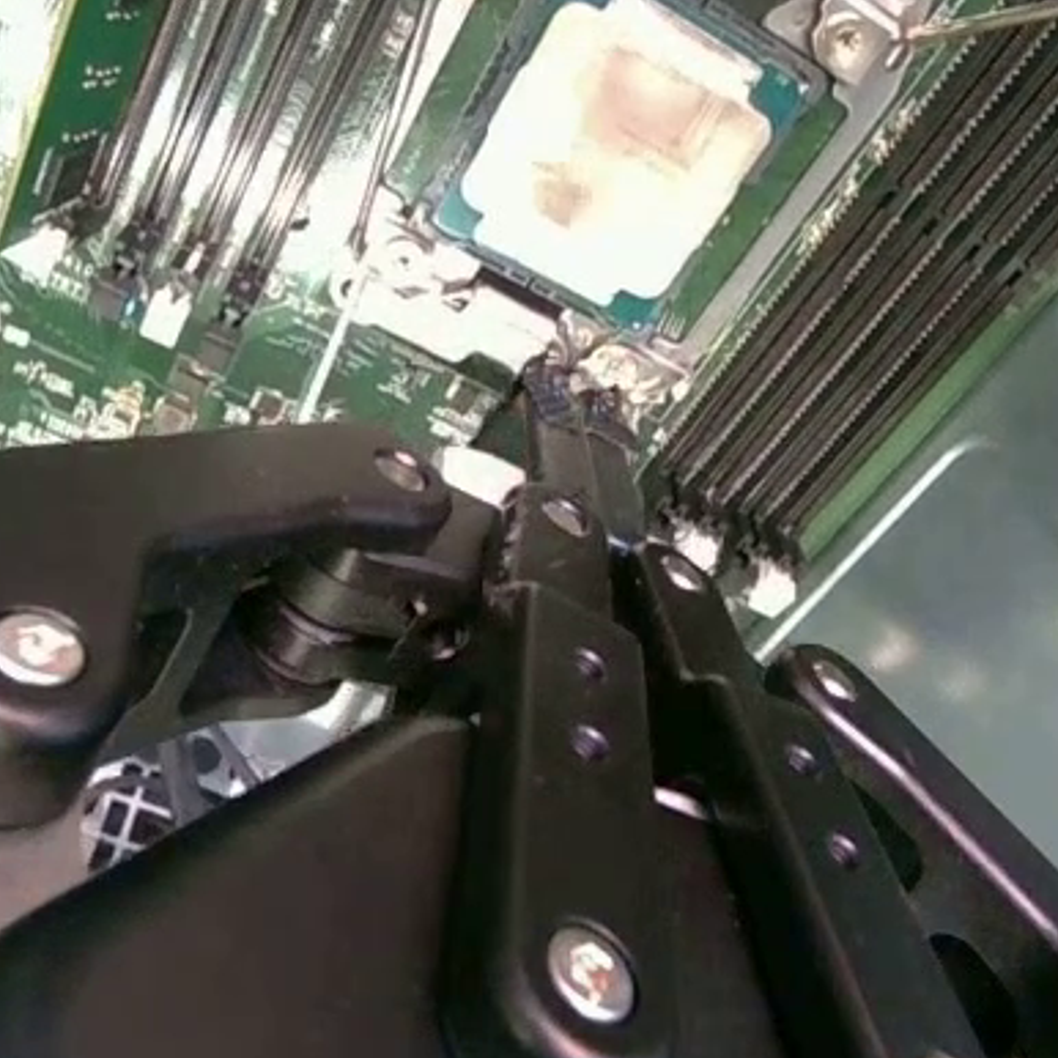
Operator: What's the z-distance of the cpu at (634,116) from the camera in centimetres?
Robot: 18.3
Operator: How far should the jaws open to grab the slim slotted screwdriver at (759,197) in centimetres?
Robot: not in view
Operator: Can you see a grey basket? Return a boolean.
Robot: false
